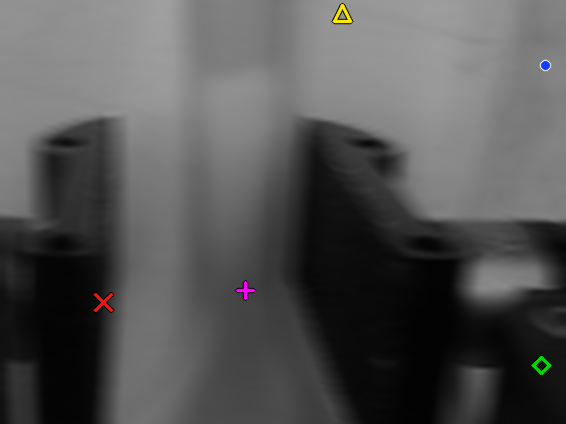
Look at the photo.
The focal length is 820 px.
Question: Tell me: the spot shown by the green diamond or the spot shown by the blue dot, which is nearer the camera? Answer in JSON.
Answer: {"result": "spot shown by the green diamond"}

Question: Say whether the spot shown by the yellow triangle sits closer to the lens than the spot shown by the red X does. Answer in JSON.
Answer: {"result": false}

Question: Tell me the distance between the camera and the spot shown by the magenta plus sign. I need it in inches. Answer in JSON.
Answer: {"result_in": 4}

